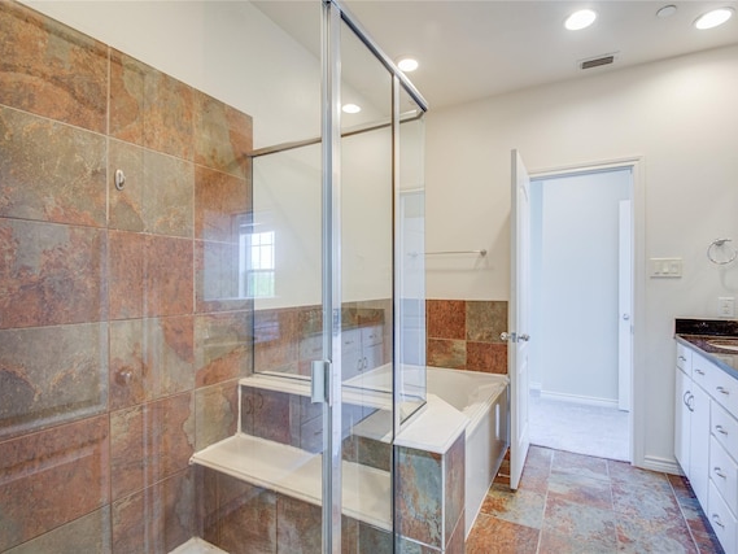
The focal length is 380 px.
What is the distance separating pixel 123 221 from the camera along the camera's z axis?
4.94 ft

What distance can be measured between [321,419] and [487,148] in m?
2.37

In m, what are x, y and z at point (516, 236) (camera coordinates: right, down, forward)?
(0.90, -0.24, 2.27)

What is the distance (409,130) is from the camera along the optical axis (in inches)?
79.5

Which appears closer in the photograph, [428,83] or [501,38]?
[501,38]

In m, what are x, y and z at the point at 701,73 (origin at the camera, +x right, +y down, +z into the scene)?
(2.09, -1.28, 2.29)

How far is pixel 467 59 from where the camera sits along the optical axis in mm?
2429

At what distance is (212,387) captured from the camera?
6.14 feet

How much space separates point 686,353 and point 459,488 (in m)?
1.62

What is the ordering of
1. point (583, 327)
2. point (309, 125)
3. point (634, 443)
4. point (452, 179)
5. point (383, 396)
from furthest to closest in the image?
point (583, 327) > point (452, 179) > point (634, 443) > point (309, 125) > point (383, 396)

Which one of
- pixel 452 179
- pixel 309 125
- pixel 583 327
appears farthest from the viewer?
pixel 583 327

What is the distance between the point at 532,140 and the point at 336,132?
1948 millimetres

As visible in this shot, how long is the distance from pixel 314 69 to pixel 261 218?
0.79m

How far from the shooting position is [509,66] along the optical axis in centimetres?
251

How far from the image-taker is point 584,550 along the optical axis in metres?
1.72

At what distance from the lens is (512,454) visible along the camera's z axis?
2180 mm

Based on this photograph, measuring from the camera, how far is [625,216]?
3515 mm

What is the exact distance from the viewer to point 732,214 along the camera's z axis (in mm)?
2221

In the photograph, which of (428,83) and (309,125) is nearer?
(309,125)

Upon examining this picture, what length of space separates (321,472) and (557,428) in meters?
2.43

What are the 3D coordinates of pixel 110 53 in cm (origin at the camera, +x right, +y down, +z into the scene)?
(-95, -82, 144)

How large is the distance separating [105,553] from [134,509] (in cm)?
15
